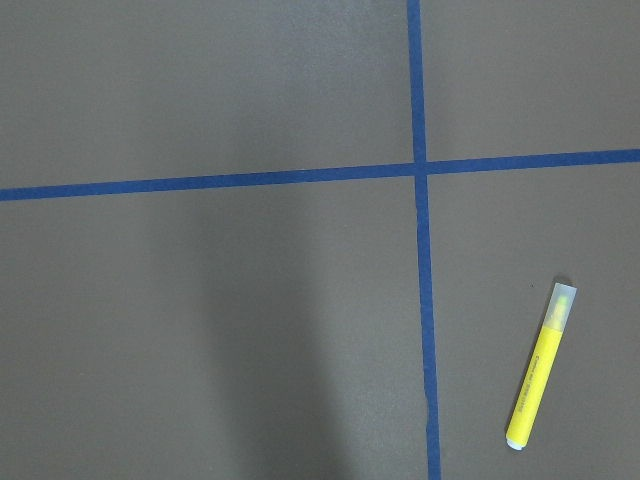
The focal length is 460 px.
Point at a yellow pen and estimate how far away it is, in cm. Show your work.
Location: (563, 295)
Edge pixels: (513, 448), (566, 285)
Apparent span = sqrt((566 - 513)^2 + (448 - 285)^2) = 171 px
Physical span ≈ 13.3 cm
Distance = focal length * physical span / apparent span = 460 * 13.3 / 171 = 35.8 cm
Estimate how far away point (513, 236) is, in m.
0.363
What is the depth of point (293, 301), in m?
0.377
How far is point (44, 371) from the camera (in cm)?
39.4
